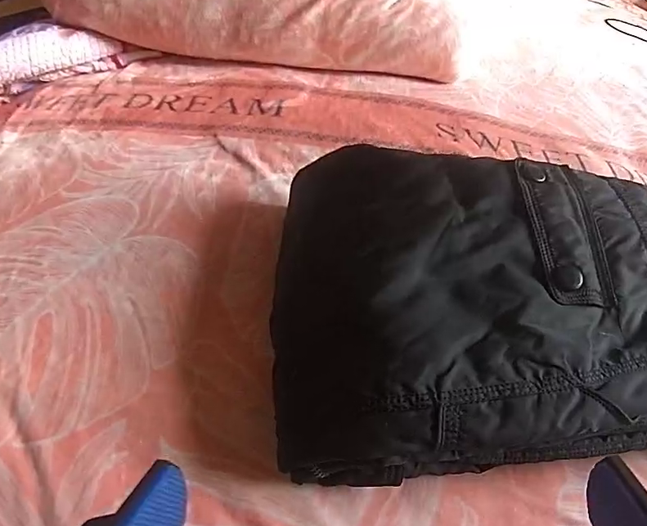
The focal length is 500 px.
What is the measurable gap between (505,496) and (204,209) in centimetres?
33.6

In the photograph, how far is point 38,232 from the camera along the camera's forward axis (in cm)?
41.8

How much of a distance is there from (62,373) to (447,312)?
0.864 feet

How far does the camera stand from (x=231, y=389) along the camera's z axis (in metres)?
0.322

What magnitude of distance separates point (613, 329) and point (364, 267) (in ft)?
0.545

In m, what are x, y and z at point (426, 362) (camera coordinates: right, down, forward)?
(0.052, 0.051, 0.251)

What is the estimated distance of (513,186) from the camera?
33.2 centimetres

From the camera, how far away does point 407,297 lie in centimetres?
28.2

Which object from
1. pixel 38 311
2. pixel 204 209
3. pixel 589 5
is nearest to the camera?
pixel 38 311

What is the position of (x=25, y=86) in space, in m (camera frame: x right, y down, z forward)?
(-0.458, -0.277, 0.643)

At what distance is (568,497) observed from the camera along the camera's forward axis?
0.879 feet

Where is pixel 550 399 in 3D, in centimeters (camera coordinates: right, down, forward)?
(11.7, 7.0, 23.8)

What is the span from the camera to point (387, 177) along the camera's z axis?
0.346 m

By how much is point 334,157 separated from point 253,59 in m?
0.352

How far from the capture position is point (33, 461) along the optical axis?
0.273 meters

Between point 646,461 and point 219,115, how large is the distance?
543 millimetres

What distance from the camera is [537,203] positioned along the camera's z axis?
323 mm

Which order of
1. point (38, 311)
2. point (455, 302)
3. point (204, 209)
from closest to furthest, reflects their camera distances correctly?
point (455, 302), point (38, 311), point (204, 209)

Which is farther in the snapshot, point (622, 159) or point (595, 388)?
point (622, 159)

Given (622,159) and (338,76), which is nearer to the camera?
(622,159)

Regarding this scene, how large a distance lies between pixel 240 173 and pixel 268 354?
21.2cm

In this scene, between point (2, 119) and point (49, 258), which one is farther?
point (2, 119)

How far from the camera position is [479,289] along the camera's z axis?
0.289 m
